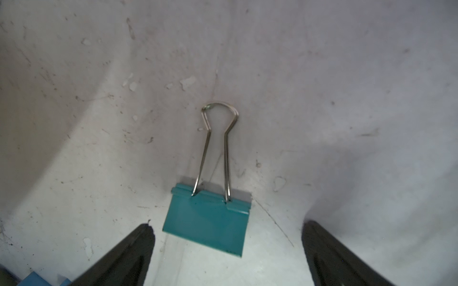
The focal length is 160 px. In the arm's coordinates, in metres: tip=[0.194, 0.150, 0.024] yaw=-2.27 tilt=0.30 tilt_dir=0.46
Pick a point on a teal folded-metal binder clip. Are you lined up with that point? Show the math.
Teal folded-metal binder clip: at (208, 220)
Going straight down, the gripper lands at: (226, 231)
Error right in the image ≈ -0.012 m
Error up in the image ≈ 0.003 m
Image right, in the arm's axes = (cos(yaw), sin(yaw)) = (cos(-2.27), sin(-2.27)) = (-0.644, -0.765)
Image up, in the arm's axes = (-sin(yaw), cos(yaw)) = (0.765, -0.644)
Move = error right × image right + error up × image up = -0.012 × (-0.644, -0.765) + 0.003 × (0.765, -0.644) = (0.010, 0.007) m
New position = tip + move = (0.194, 0.150) + (0.010, 0.007) = (0.204, 0.157) m
Length of the move = √(0.010² + 0.007²) = 0.012 m
Lined up (within 0.02 m)? 0.012 < 0.02, so yes
